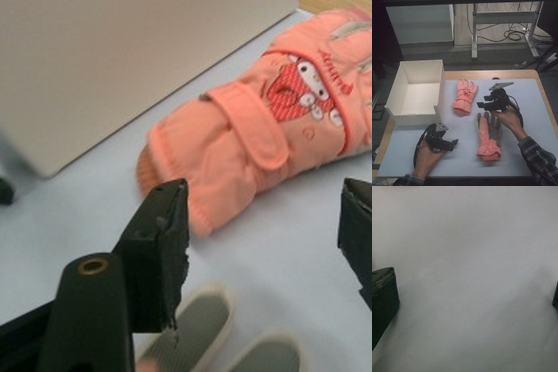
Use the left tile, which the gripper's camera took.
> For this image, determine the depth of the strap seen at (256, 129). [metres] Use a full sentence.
The strap seen at (256, 129) sits 0.191 metres from the camera.
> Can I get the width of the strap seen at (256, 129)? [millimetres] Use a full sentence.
Side to side, the width of the strap seen at (256, 129) is about 22 millimetres.
